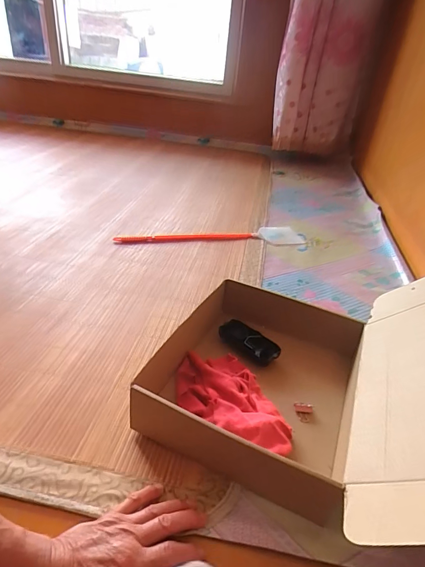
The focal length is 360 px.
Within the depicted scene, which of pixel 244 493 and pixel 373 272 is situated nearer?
pixel 244 493

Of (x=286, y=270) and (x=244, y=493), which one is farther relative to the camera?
(x=286, y=270)

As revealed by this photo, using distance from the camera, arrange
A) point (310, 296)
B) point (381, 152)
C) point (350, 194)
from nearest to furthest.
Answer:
point (310, 296) < point (381, 152) < point (350, 194)

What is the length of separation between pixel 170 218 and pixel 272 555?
0.825 meters

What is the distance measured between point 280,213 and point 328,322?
1.998ft

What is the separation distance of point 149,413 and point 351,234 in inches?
34.01

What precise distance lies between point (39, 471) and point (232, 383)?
26.3 cm

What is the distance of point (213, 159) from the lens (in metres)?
1.684

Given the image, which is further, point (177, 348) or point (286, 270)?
point (286, 270)

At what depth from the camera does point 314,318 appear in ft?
2.105

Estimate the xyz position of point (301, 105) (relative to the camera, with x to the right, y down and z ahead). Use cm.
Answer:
(33.0, -66.3, 134.7)

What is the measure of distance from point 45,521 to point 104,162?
141.3 cm

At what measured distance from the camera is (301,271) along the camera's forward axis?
2.887 ft

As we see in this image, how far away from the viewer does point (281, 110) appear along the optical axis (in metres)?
1.375

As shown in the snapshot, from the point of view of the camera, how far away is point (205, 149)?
171.5 centimetres

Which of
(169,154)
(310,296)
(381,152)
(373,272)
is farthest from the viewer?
(169,154)

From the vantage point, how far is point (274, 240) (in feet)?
3.295

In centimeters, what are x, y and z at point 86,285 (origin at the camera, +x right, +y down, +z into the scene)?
(-26.4, 0.5, 75.7)

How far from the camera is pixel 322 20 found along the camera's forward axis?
3.797 ft

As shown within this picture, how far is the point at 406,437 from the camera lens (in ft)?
1.217

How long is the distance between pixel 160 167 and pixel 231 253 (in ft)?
2.709

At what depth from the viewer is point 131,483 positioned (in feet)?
1.372

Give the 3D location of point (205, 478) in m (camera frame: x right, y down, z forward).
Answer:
(-0.008, 0.232, 0.432)
